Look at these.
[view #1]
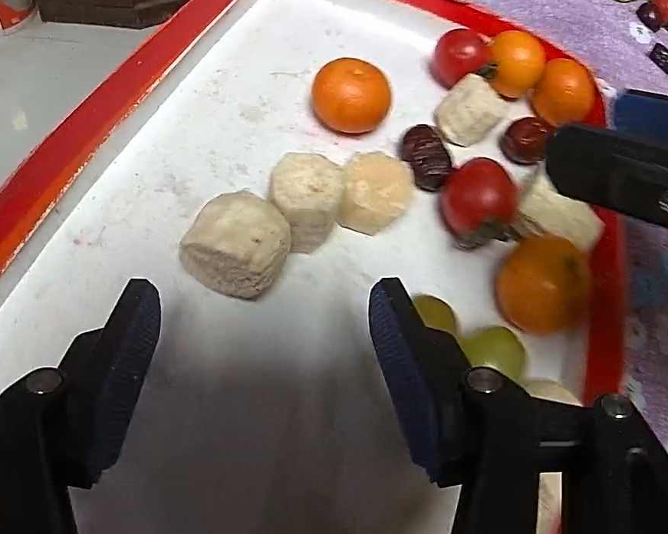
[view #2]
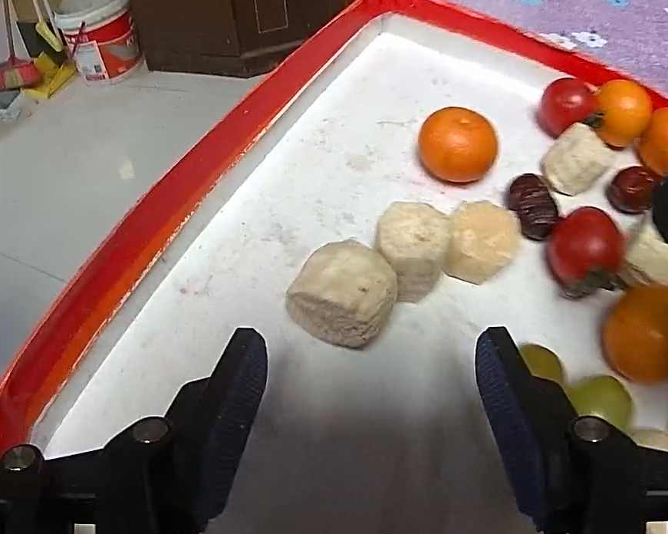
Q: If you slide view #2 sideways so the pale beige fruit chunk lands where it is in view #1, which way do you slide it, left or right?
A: Left.
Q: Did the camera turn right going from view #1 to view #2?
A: No.
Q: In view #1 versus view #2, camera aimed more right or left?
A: Right.
